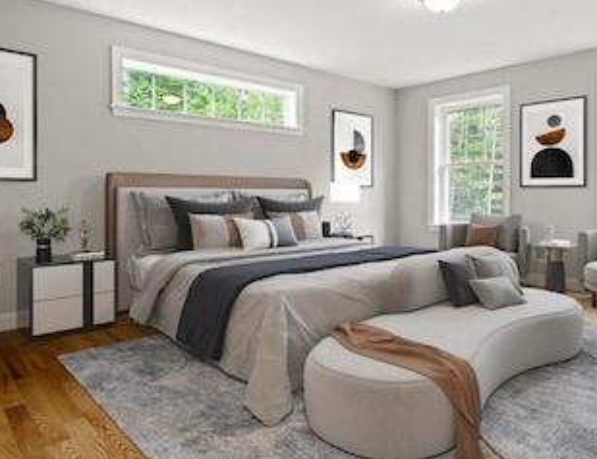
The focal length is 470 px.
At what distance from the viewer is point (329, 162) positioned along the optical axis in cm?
589

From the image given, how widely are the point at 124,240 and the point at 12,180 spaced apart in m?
0.92

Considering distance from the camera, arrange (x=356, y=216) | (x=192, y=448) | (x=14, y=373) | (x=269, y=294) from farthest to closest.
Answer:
(x=356, y=216)
(x=14, y=373)
(x=269, y=294)
(x=192, y=448)

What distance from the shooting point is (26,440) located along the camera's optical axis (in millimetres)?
2241

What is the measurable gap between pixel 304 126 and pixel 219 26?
167 cm

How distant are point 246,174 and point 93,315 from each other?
2.09 meters

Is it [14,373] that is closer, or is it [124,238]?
[14,373]

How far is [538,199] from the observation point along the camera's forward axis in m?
5.12

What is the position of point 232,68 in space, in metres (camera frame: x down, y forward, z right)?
(-1.73, 4.93, -0.64)

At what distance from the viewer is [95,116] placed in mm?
4227

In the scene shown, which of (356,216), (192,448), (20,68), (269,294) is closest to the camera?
(192,448)

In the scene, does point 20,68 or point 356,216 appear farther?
point 356,216

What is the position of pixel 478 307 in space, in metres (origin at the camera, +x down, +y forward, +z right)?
(0.43, 2.60, 1.04)

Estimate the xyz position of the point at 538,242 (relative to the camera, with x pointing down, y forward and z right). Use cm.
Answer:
(12, 488, 267)

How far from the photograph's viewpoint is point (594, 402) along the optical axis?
2.22 metres

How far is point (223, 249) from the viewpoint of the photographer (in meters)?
3.92

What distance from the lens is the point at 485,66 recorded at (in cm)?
529

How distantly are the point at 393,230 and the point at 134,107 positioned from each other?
12.9 feet

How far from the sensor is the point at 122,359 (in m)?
3.16

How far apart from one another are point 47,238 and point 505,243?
14.1 ft

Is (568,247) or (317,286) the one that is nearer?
(317,286)

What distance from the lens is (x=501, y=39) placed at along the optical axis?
14.1 feet

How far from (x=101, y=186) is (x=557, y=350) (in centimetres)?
375
